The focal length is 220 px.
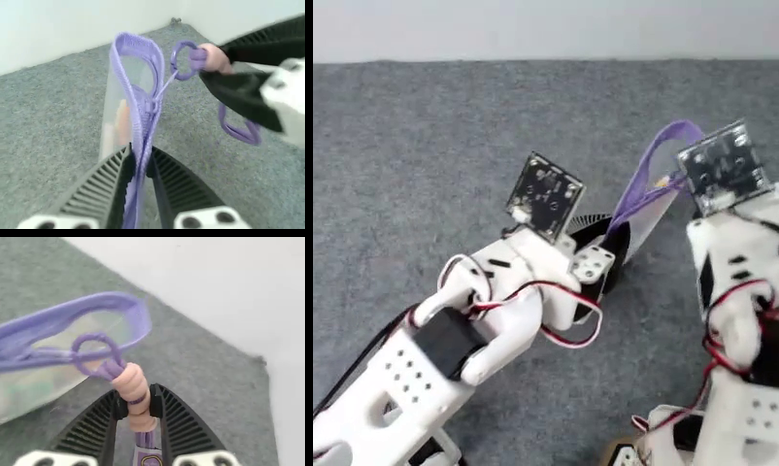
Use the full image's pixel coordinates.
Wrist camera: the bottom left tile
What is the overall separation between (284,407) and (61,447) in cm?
58.0

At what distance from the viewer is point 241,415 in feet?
1.530

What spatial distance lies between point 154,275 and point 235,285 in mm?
185

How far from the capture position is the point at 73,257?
456 millimetres

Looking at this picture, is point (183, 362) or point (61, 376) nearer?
point (61, 376)

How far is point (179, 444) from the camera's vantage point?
0.086m

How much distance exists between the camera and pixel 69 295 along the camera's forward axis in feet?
1.336

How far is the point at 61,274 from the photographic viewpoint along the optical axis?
421mm

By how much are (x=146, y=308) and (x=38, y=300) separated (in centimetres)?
21.8

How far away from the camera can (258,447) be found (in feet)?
1.460

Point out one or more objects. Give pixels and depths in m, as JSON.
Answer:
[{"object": "peach puller charm", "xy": [130, 381], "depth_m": 0.116}]

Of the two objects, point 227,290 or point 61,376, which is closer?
point 61,376

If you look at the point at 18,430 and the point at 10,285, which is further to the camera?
the point at 10,285

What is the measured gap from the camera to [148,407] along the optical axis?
0.126m

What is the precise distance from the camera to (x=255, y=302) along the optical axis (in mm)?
518

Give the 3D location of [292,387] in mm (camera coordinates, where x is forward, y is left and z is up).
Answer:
(537, -354, -94)

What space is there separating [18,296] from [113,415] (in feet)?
1.122

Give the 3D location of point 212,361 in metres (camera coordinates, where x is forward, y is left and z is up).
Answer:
(0.506, -0.146, -0.029)
